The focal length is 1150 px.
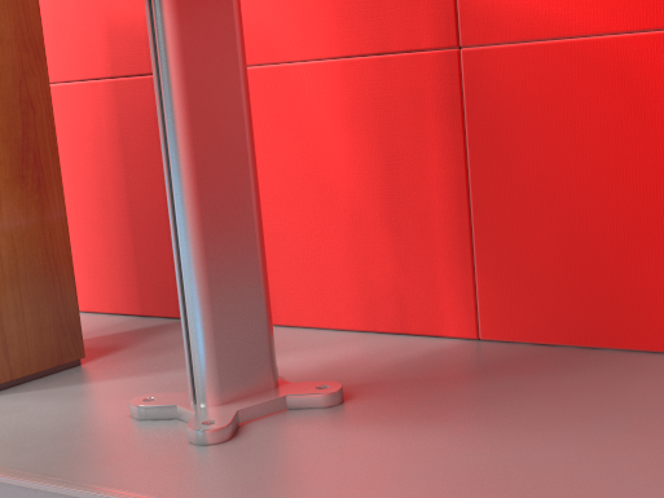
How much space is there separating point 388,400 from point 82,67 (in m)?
1.06

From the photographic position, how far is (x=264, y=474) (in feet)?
4.78

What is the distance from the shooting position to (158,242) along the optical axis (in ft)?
7.67

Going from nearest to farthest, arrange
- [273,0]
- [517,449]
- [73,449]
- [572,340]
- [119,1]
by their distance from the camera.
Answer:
[517,449]
[73,449]
[572,340]
[273,0]
[119,1]

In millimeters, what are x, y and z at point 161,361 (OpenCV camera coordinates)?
(-305, 201, 2037)

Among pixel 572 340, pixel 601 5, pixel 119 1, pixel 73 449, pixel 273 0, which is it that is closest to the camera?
pixel 73 449

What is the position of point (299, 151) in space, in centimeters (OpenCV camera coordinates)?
(-6, -18, 211)

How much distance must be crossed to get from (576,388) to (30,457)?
31.2 inches

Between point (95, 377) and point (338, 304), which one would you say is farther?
point (338, 304)

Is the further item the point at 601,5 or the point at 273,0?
the point at 273,0

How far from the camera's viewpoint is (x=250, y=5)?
211 cm

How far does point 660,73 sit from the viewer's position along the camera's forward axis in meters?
1.75

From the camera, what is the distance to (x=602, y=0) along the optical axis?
1.77 metres

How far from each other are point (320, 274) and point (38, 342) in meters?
0.53

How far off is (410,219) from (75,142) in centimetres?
80

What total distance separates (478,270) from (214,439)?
2.01 feet

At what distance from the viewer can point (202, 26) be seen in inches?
63.2

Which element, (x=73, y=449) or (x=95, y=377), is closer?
(x=73, y=449)

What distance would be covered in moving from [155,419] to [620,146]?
0.83 m

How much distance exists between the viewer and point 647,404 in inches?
63.2

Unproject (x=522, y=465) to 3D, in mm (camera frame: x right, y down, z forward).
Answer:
(232, 265, 1420)

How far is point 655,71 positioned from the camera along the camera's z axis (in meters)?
1.75

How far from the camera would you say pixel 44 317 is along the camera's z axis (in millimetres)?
1991
